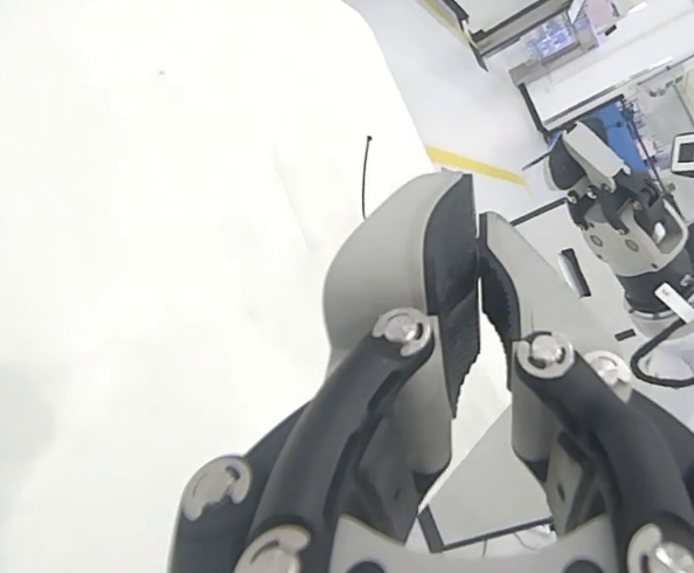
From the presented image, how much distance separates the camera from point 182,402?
1.062 ft

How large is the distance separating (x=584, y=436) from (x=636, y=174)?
30.6 cm

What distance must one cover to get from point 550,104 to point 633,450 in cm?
390.8

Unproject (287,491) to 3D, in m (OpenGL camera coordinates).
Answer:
(-0.007, -0.026, -0.076)

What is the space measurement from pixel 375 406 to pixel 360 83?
2.051 feet

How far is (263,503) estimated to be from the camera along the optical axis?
0.251 ft

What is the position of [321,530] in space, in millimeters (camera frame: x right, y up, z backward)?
(-2, -29, -72)

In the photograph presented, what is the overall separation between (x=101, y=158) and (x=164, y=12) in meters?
0.15

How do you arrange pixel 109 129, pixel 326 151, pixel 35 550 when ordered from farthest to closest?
pixel 326 151, pixel 109 129, pixel 35 550

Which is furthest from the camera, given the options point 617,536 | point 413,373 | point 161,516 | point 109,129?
point 109,129

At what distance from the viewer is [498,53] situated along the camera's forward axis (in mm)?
3906

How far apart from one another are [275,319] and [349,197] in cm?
19.0

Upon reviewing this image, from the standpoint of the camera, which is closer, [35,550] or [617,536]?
[617,536]

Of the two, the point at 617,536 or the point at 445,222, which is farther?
the point at 445,222

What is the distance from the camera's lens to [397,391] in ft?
0.30

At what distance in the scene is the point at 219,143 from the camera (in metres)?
0.41

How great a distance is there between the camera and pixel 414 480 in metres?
0.10

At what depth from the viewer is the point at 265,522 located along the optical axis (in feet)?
0.24

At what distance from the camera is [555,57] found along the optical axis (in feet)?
11.91

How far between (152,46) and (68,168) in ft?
0.42

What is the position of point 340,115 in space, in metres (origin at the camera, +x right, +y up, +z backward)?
(-0.007, 0.188, -0.581)

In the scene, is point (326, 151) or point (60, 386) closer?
point (60, 386)

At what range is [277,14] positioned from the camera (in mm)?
540
